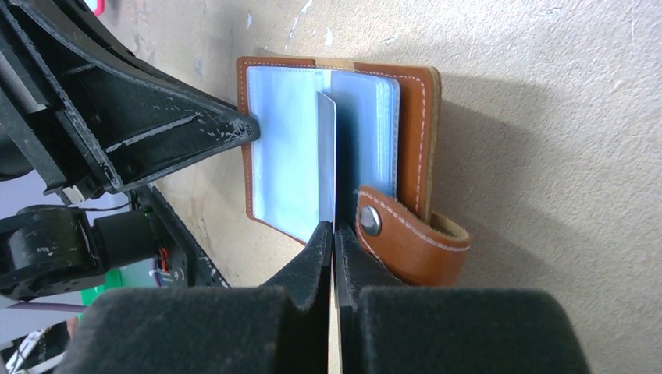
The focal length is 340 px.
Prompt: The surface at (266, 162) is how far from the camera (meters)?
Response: 0.20 m

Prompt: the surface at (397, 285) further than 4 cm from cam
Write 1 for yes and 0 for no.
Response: 1

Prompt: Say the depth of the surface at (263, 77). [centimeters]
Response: 18 cm

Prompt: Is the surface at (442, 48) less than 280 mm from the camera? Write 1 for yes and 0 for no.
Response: 1

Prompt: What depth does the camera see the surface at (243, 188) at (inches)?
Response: 10 in

